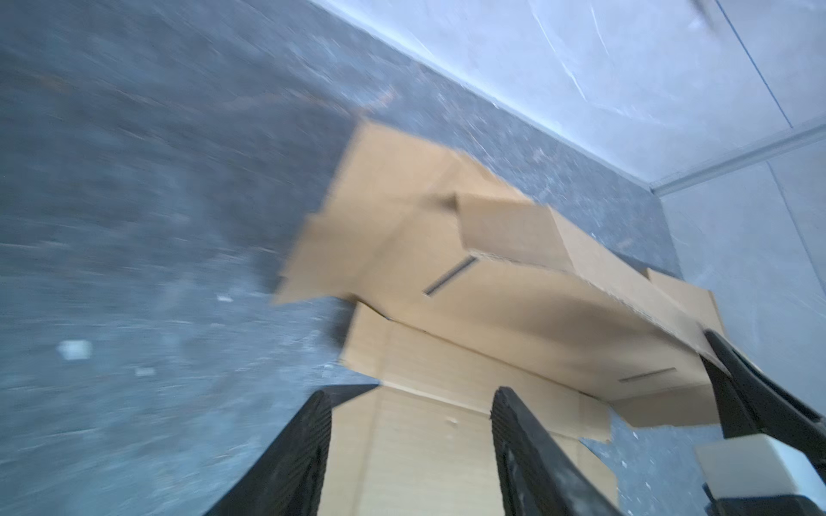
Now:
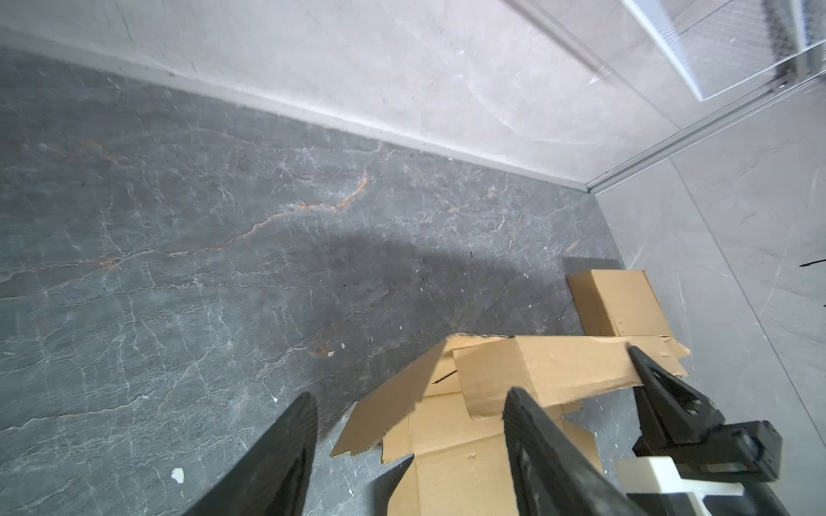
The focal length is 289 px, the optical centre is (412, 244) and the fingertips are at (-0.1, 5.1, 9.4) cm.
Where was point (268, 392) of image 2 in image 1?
[215, 287]
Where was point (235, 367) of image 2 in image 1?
[180, 245]
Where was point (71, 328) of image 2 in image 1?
out of view
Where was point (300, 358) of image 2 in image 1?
[265, 261]
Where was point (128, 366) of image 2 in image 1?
[42, 201]
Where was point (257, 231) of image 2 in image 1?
[246, 106]
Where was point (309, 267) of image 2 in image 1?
[300, 164]
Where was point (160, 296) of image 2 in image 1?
[104, 136]
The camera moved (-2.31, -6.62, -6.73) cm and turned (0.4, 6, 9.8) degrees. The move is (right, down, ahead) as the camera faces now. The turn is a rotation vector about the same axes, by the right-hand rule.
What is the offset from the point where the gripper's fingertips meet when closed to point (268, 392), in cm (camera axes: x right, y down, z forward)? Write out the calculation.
Same point in image 1: (215, 287)
Lens distortion: small
With the camera's turn undone = (215, 287) rotated by (-0.4, -6, -9.8) degrees = (179, 331)
Parallax in x = 179 − 268 = -89 px
Pixels from centre = 179 − 412 = -233 px
Depth = (focal length × move right − pixels from centre × move ahead) ÷ parallax = (289 × (-2.31) − (-233) × (-6.73)) ÷ (-89) = (-667.59 − 1568.09) ÷ (-89) = -2235.68 ÷ (-89) = 25.1 cm
Right of the camera ≈ -12.6 cm
Down from the camera ≈ 12.1 cm
Offset = (right, down, depth) − fingertips = (-12.6, 12.1, 25.1) − (-0.1, 5.1, 9.4) = (-12.5, 7.0, 15.7) cm
Is that point where the fingertips would close? no
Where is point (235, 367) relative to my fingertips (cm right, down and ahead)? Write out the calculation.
Same point in image 1: (180, 245)
Lens distortion: small
With the camera's turn undone = (180, 245) rotated by (-0.4, -6, -9.8) degrees = (130, 293)
Parallax in x = 130 − 235 = -105 px
Pixels from centre = 130 − 412 = -282 px
Depth = (focal length × move right − pixels from centre × move ahead) ÷ parallax = (289 × (-2.31) − (-282) × (-6.73)) ÷ (-105) = (-667.59 − 1897.86) ÷ (-105) = -2565.45 ÷ (-105) = 24.4 cm
Right of the camera ≈ -14.9 cm
Down from the camera ≈ 9.8 cm
Offset = (right, down, depth) − fingertips = (-14.9, 9.8, 24.4) − (-0.1, 5.1, 9.4) = (-14.8, 4.7, 15.0) cm
Is that point where the fingertips would close? no
